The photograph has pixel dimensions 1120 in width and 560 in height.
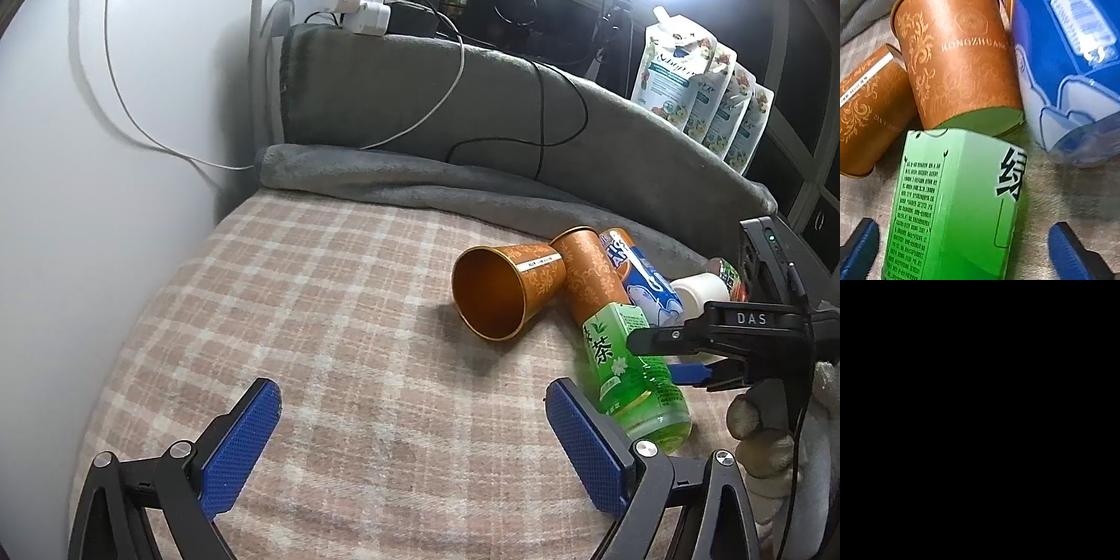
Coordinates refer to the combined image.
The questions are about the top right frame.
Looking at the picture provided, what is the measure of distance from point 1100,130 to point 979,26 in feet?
0.259

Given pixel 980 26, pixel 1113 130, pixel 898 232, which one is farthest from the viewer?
pixel 980 26

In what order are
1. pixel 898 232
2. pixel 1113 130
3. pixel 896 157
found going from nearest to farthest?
pixel 1113 130, pixel 898 232, pixel 896 157

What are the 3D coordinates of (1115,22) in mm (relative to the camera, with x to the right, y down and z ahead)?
(46, -40, 74)

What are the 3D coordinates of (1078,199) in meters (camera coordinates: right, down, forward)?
(0.049, 0.029, 0.124)

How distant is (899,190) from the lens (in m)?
0.110

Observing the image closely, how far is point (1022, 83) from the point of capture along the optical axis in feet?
0.327

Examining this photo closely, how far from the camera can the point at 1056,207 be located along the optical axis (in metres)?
0.128

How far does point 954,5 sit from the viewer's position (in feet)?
0.403

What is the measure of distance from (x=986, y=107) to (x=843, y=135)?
0.333 ft

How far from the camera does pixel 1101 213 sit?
0.379ft

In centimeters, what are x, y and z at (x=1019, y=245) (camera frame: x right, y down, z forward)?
(2.2, 5.5, 13.2)

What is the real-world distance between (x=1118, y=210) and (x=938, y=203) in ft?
0.276

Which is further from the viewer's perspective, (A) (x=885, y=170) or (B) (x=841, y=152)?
(A) (x=885, y=170)

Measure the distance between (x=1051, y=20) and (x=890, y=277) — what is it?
0.386ft

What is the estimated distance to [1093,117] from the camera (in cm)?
7.3

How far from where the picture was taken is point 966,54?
0.117 m

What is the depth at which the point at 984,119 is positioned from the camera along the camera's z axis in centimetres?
12.5

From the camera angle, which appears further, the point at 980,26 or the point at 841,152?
the point at 841,152

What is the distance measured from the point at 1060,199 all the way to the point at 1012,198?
0.123 feet

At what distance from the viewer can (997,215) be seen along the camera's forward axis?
0.100 meters

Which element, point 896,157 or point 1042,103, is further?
point 896,157

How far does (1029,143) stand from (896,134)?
0.092m
